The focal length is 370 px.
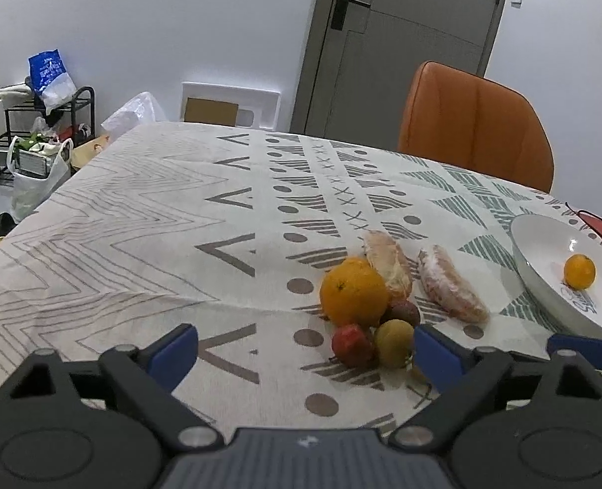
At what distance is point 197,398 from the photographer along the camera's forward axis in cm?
16.3

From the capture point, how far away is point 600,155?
33.93 inches

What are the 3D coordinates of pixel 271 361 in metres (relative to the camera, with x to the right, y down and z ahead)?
(-0.016, 0.064, 0.194)

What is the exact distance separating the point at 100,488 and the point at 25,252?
24.2 centimetres

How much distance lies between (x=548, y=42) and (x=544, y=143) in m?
0.726

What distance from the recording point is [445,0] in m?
1.343

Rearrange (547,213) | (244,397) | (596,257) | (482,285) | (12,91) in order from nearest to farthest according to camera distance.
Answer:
(244,397)
(482,285)
(596,257)
(547,213)
(12,91)

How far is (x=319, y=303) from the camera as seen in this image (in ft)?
0.789

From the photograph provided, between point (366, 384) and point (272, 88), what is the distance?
1.597m

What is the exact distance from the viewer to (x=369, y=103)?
5.339 ft

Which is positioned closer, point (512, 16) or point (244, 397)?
point (244, 397)

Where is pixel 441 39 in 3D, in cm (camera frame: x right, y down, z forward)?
(65.8, -96.5, 145.3)

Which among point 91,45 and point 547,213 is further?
point 91,45

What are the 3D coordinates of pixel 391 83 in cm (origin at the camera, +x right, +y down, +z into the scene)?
(42.2, -75.2, 157.3)

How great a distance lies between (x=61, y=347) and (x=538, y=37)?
1.730 metres

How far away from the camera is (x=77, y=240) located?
23.6cm

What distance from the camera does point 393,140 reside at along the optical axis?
172.8 cm

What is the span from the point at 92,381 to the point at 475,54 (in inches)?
76.03

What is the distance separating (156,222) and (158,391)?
222mm

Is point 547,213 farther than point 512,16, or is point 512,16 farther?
point 512,16

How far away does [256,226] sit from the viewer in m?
0.291

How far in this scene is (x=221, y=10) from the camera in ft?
4.439

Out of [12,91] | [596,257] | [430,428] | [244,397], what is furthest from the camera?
[12,91]
